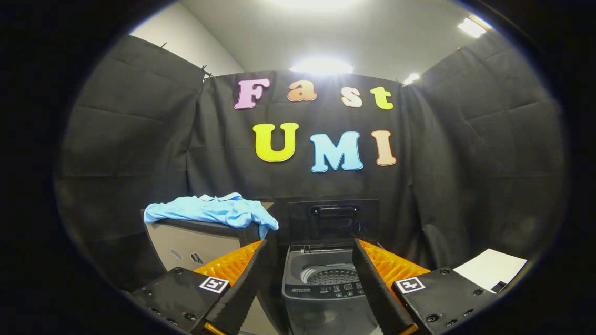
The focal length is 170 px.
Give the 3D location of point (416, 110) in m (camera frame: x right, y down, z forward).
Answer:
(0.921, -0.541, 1.054)

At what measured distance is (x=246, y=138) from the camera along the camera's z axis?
3.799 ft

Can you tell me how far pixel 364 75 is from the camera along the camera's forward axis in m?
1.272

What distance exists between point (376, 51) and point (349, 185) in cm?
254.6

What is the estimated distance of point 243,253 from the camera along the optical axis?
11.3 cm

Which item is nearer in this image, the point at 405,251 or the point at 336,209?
the point at 336,209

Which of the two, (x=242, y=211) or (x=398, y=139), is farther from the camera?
(x=398, y=139)

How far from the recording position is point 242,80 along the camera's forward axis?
1.208 metres

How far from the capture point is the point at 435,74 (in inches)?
31.67

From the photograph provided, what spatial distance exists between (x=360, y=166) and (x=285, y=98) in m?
0.814

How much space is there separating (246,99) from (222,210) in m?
1.106

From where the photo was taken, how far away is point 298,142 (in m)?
1.182

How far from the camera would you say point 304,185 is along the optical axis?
1.132 meters

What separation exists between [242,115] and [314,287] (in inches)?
48.58

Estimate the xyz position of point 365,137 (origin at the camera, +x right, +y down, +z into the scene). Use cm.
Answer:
(48.0, -25.2, 114.8)

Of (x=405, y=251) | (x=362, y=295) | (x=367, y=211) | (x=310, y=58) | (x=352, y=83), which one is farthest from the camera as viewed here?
(x=310, y=58)

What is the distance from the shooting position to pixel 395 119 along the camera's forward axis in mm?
1163

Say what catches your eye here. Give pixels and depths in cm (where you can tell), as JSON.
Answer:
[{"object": "beige cabinet", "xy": [195, 249], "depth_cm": 33.4}, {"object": "white sheet", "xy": [492, 267]}, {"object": "small grey top-loading washing machine", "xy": [326, 294], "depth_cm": 33.6}, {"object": "light blue garment", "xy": [213, 210], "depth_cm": 38.1}]
